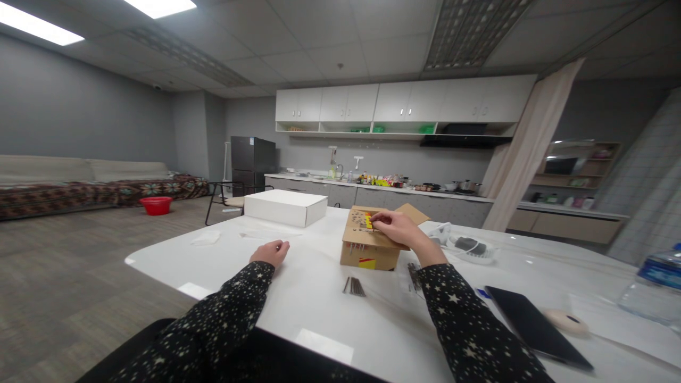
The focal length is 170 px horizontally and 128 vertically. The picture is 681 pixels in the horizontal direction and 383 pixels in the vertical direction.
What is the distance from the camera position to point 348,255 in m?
0.456

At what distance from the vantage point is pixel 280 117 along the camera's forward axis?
275.7cm

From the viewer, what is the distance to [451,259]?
568mm

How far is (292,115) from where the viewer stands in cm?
260.3

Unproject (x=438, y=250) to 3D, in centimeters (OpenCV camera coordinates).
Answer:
(17.3, 13.3, 29.3)

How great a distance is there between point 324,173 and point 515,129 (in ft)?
8.487

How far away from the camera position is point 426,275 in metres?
0.277

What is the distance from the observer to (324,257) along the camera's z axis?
19.60 inches

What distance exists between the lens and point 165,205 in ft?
8.161

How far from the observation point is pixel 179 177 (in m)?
3.747

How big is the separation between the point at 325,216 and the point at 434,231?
55.4 cm

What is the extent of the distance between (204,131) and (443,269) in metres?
4.718

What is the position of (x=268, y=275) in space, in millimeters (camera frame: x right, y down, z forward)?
(-156, 235, 361)

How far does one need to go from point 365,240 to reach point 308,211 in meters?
0.395

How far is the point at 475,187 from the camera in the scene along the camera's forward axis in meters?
2.407

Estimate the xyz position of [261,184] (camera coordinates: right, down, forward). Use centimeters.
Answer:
(-152.1, -24.2, 324.1)
